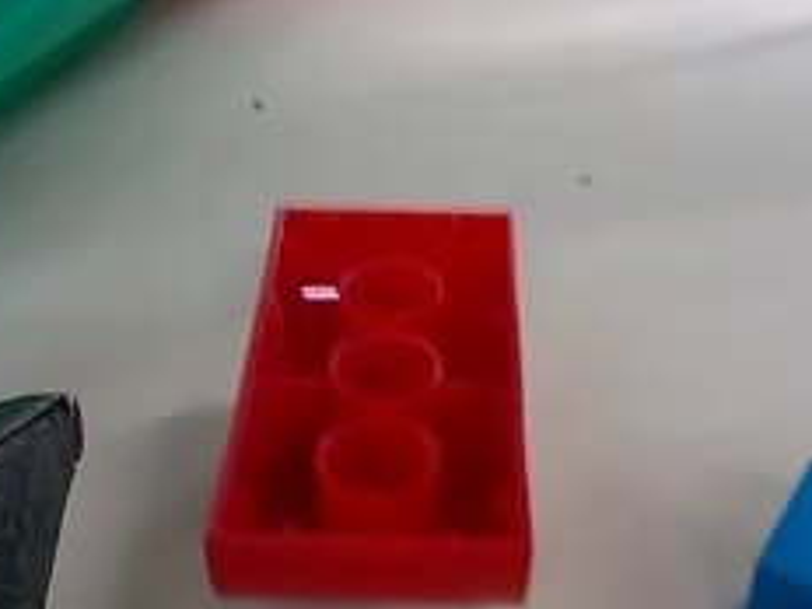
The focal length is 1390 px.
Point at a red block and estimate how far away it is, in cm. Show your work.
Position in the image: (376, 467)
Opposite edges: (239, 406), (519, 406)
Size in the image = 519 − 239 = 280 px
True size ≈ 3.0 cm
Depth = focal length × true size ÷ size in the image = 1390 × 3.0 ÷ 280 = 14.9 cm
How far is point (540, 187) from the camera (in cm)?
23.2
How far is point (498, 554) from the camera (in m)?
0.13
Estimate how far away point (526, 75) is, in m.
0.27
